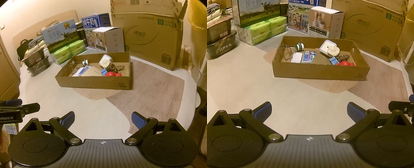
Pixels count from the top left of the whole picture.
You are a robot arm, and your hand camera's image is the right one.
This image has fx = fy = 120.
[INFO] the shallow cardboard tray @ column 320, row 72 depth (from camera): 15 in
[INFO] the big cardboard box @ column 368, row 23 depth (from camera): 19 in
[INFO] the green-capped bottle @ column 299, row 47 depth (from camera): 20 in
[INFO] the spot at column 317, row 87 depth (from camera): 15 in
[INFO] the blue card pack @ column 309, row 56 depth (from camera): 18 in
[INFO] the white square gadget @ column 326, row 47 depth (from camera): 20 in
